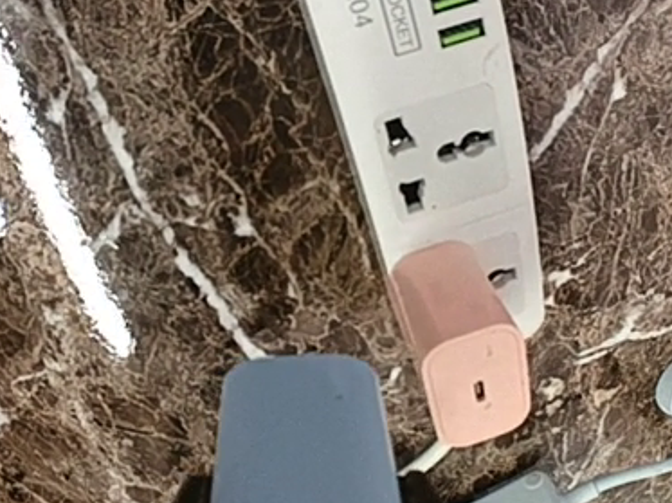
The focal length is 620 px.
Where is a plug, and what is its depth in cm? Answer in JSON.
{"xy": [465, 339], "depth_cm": 14.3}
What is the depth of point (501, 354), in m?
0.146
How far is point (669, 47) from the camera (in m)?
0.192
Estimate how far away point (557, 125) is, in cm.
20.1
